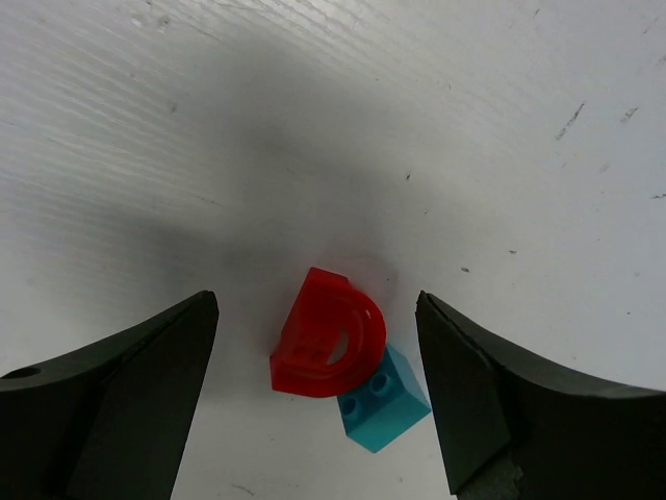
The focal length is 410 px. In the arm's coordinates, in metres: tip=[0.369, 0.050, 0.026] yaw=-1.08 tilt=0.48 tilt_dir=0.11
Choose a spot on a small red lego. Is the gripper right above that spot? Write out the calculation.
Small red lego: at (329, 307)
Where the gripper would land: (312, 290)
Error right in the picture ~ 0.007 m
Error up in the picture ~ -0.007 m
Picture right, in the arm's axes = (cos(yaw), sin(yaw)) = (cos(-1.08), sin(-1.08)) = (0.471, -0.882)
Picture up, in the arm's axes = (-sin(yaw), cos(yaw)) = (0.882, 0.471)
Move = error right * picture right + error up * picture up = 0.007 * (0.471, -0.882) + (-0.007) * (0.882, 0.471) = (-0.003, -0.009) m
New position = tip + move = (0.369, 0.050) + (-0.003, -0.009) = (0.366, 0.041) m
Distance to move = sqrt((-0.003)**2 + (-0.009)**2) = 0.009 m
Lined up (within 0.02 m)? 0.009 < 0.02, so yes
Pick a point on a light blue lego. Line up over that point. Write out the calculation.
Light blue lego: at (389, 403)
Where the gripper would land: (312, 290)
Error right in the picture ~ 0.026 m
Error up in the picture ~ -0.040 m
Picture right, in the arm's axes = (cos(yaw), sin(yaw)) = (cos(-1.08), sin(-1.08)) = (0.471, -0.882)
Picture up, in the arm's axes = (-sin(yaw), cos(yaw)) = (0.882, 0.471)
Move = error right * picture right + error up * picture up = 0.026 * (0.471, -0.882) + (-0.040) * (0.882, 0.471) = (-0.023, -0.042) m
New position = tip + move = (0.369, 0.050) + (-0.023, -0.042) = (0.346, 0.008) m
Distance to move = sqrt((-0.023)**2 + (-0.042)**2) = 0.048 m
Already lined up (within 0.02 m)? 0.048 >= 0.02, so no
